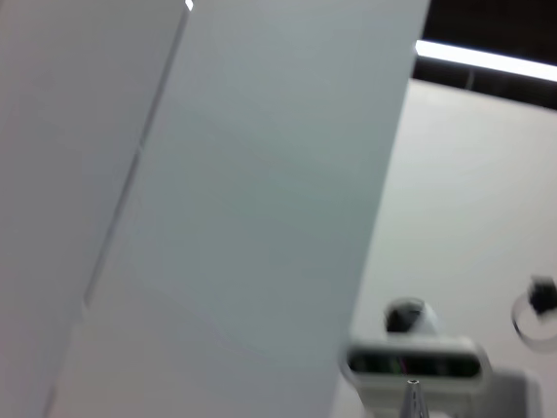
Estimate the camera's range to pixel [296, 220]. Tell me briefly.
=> Pixel [296, 220] sits 0.947 metres from the camera.
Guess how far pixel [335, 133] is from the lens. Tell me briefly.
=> Pixel [335, 133] lies at roughly 0.988 metres from the camera.
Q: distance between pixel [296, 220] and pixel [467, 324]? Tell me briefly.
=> Pixel [296, 220] and pixel [467, 324] are 2.137 metres apart.
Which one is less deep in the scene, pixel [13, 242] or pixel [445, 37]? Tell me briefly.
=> Depth-wise, of pixel [13, 242] and pixel [445, 37], the nearer is pixel [13, 242].
